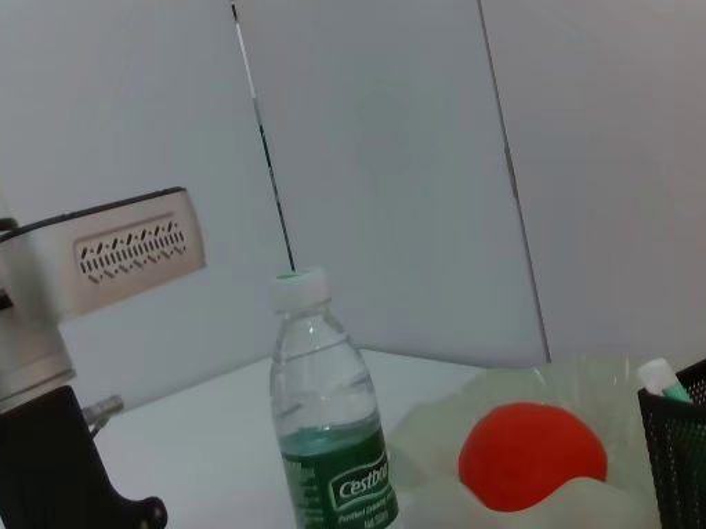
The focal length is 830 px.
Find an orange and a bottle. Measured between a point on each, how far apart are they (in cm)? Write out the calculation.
Orange: at (533, 459), depth ~ 47.7 cm
Bottle: at (329, 420), depth ~ 46.0 cm
Difference in the image plane ~ 11.7 cm
Depth difference = 47.7 - 46.0 = 1.7 cm
Straight-line distance = sqrt(difference in the image plane**2 + depth difference**2) = sqrt(11.7**2 + 1.7**2) = 11.8 cm
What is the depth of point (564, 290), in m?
0.73
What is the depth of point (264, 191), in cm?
104.9
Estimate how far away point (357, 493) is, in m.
0.46
